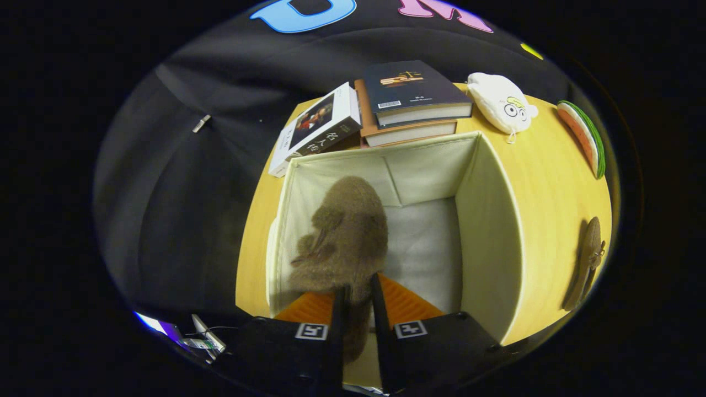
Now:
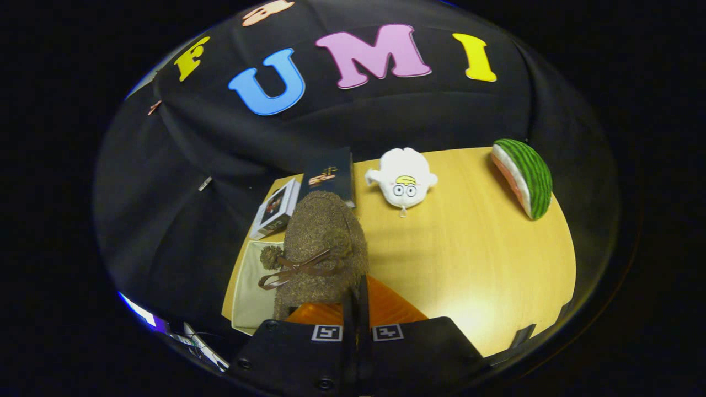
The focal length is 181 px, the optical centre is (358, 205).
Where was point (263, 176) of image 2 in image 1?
[280, 102]
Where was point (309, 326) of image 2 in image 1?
on the gripper
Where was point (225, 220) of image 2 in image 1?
[229, 165]
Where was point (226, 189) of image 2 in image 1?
[229, 126]
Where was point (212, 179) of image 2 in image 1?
[211, 117]
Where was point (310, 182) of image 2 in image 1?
[383, 82]
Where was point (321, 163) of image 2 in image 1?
[386, 70]
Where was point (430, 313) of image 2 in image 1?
[550, 267]
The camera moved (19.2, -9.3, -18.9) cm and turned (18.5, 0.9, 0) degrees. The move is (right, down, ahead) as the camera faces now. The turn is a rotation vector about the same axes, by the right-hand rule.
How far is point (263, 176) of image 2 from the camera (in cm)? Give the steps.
Match in image 1: (280, 102)
Lens distortion: too large to triangulate
Depth ≈ 89.1 cm
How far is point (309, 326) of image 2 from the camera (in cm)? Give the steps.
Match in image 1: it moves with the camera, so can't triangulate
Depth ≈ 6.4 cm
